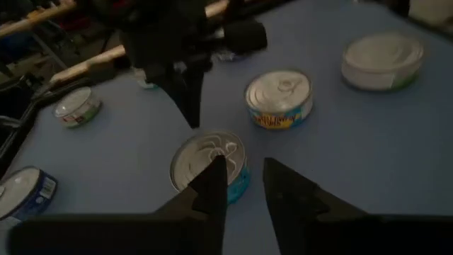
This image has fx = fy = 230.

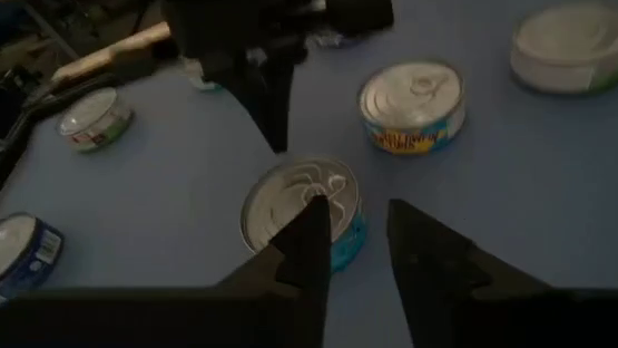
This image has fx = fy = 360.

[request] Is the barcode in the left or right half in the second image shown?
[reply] left
